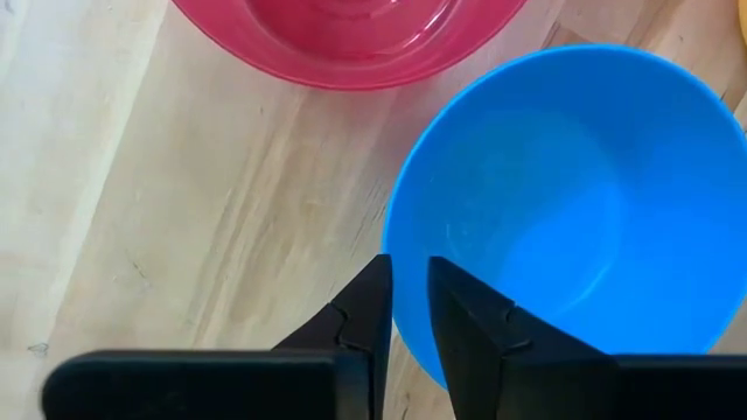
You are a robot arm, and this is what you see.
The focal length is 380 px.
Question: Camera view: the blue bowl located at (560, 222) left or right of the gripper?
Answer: right

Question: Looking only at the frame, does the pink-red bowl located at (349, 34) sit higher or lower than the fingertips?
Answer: Higher

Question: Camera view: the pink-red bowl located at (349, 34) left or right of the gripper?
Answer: left

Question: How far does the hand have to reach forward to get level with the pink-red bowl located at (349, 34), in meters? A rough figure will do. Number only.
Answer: 0.07

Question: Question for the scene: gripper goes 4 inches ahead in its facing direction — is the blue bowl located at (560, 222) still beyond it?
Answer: No

